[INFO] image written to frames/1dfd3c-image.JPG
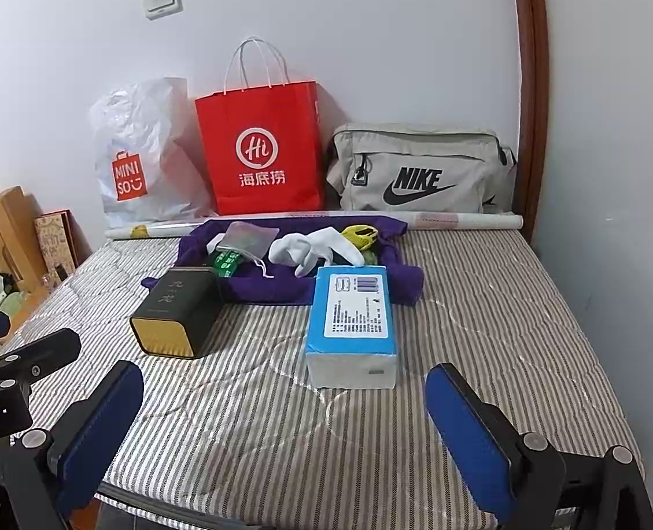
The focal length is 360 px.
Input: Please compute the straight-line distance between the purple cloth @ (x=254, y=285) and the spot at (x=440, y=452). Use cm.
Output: It comes to 32.1 cm.
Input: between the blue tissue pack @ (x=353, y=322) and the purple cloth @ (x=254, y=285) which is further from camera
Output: The purple cloth, I'd say.
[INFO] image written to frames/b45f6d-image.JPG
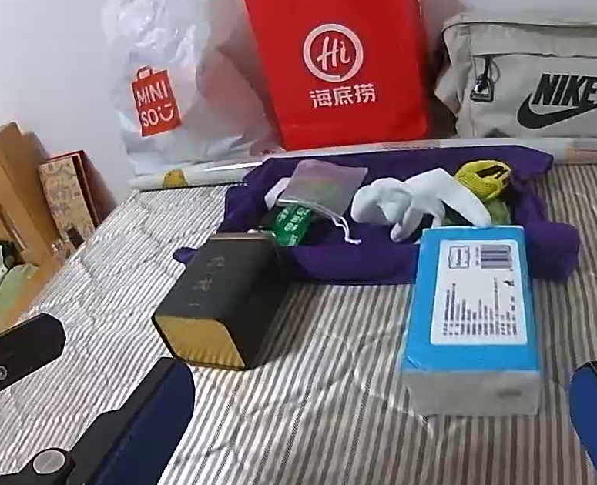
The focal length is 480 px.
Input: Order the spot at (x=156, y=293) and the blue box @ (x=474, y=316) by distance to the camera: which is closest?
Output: The blue box @ (x=474, y=316) sits closer.
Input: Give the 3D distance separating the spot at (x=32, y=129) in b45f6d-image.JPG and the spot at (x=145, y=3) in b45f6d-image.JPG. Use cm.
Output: 58.8 cm or so.
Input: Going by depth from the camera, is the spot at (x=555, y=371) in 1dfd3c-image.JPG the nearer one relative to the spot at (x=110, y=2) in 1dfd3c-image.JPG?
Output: Yep
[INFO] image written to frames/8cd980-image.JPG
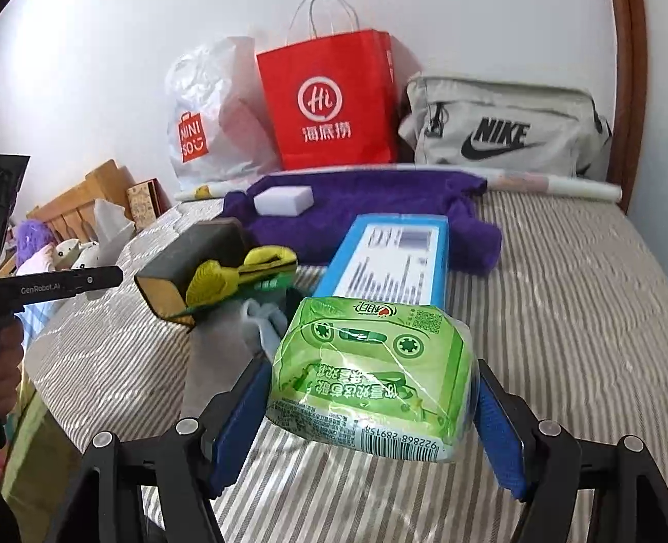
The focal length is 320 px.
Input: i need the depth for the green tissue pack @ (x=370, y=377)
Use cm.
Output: 9.9 cm.
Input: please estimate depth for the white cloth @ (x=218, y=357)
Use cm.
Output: Maybe 26.3 cm.
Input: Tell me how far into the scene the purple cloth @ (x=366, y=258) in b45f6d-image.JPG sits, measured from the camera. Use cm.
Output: 43.8 cm from the camera.
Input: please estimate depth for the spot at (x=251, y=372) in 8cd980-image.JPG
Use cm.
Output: I'd estimate 10.3 cm.
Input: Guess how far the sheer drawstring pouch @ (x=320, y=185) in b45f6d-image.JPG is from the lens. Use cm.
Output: Close to 54.9 cm.
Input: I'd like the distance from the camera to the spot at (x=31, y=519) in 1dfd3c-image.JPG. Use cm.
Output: Looks like 3.6 cm.
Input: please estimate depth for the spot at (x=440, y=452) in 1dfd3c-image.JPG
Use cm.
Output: It's about 29.0 cm away.
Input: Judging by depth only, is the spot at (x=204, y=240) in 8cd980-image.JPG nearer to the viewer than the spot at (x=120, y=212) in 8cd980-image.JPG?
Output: Nope
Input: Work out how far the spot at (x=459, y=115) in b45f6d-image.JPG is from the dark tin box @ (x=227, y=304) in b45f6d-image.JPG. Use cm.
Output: Around 42.3 cm, point to point.
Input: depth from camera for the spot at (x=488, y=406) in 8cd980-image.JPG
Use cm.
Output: Somewhere near 8.6 cm.
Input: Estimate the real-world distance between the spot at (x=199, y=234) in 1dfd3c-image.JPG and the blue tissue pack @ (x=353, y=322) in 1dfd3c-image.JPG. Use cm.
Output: About 39.2 cm, straight-line.
